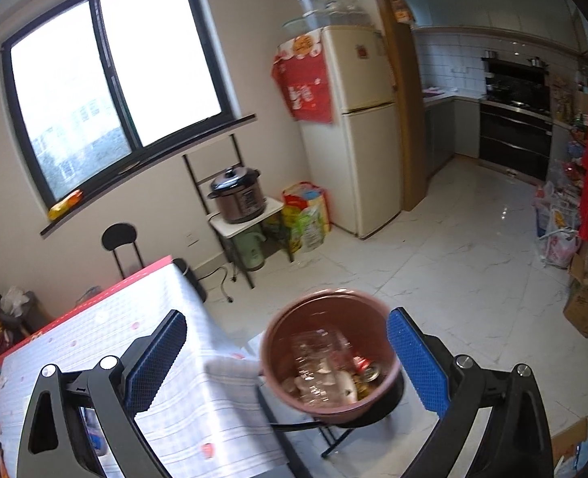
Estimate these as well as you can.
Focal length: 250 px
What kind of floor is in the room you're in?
The floor is pale, shiny tile with a marble-like pattern.
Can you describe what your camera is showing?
Between my two gripper fingers I see a round tub holding a few items, beside a table with a checked cloth, with a fridge, a pot on a chair and a kitchen area further back.
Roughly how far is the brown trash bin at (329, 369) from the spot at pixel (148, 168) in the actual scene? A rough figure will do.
about 137 centimetres
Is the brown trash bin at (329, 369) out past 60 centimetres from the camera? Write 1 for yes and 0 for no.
0
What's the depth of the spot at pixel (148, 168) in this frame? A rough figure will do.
about 123 centimetres
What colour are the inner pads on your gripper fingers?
Blue
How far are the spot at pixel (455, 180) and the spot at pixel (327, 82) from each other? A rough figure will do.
about 169 centimetres
